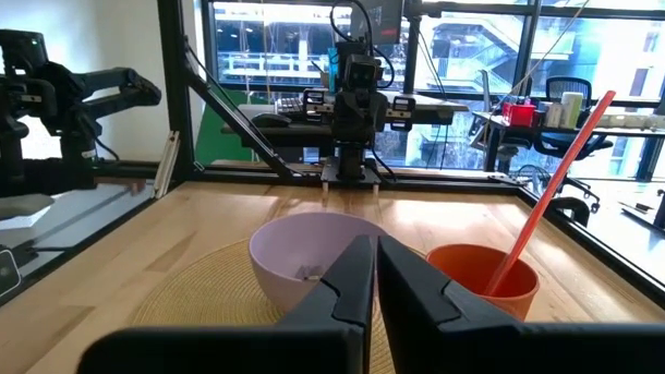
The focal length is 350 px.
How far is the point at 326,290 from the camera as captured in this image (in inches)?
2.77

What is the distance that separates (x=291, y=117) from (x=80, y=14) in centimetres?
256.2

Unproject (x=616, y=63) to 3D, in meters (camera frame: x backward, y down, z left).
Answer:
(-3.103, -1.121, -2.585)

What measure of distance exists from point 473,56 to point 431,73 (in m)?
0.412

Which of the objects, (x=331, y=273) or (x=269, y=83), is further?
(x=269, y=83)

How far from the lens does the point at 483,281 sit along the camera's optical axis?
11.35 inches

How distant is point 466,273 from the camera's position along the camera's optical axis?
0.958 feet

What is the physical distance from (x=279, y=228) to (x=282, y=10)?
340.0cm

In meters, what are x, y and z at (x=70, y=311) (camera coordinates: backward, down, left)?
(-0.357, 0.123, 0.260)

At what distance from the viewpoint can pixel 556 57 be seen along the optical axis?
10.325ft

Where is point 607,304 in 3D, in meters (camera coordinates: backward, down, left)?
(-0.391, 0.135, -0.316)

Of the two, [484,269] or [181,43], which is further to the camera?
[181,43]

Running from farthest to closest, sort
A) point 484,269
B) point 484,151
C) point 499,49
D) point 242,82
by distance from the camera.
point 242,82 → point 499,49 → point 484,151 → point 484,269

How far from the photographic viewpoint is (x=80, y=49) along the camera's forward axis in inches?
106.70

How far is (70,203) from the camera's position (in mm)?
621

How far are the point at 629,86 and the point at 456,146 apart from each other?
1.669 meters

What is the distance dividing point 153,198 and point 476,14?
3.378m

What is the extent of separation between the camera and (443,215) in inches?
24.82

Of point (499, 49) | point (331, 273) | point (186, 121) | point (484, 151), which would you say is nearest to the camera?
point (331, 273)

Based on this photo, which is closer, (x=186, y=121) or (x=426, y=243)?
(x=426, y=243)

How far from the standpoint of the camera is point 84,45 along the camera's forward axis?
2.733 metres

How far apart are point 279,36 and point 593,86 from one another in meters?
2.978

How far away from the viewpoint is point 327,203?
2.184ft
